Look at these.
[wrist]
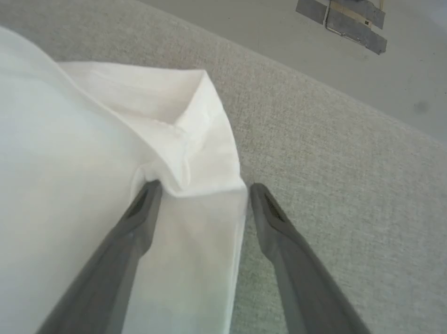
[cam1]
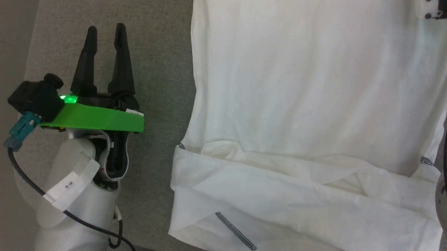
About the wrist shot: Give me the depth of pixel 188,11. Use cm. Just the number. 45.9
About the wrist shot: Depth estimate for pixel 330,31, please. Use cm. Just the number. 54.9
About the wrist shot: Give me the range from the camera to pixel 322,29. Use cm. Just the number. 54.3
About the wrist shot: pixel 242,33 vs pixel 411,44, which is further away pixel 411,44
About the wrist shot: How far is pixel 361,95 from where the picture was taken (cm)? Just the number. 55.8
